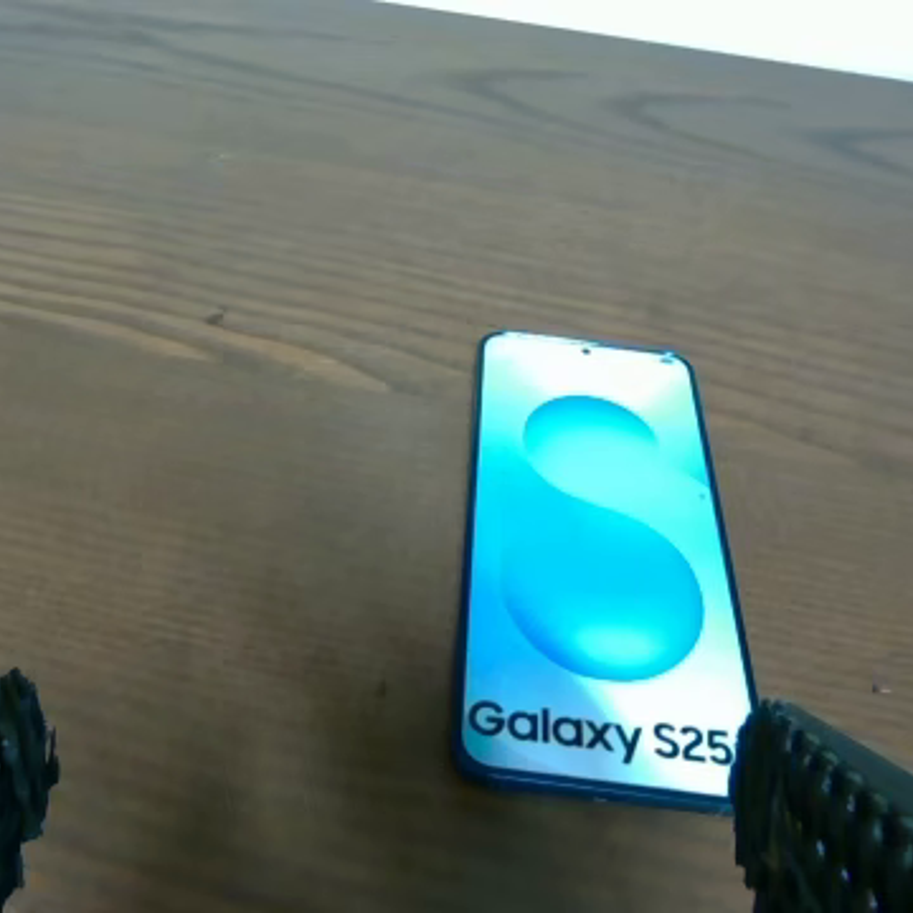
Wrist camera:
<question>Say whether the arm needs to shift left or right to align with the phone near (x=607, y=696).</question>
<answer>right</answer>
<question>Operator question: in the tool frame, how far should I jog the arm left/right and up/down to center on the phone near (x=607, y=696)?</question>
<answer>right 53mm, then down 68mm</answer>
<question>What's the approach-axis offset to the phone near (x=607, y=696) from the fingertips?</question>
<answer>83mm</answer>
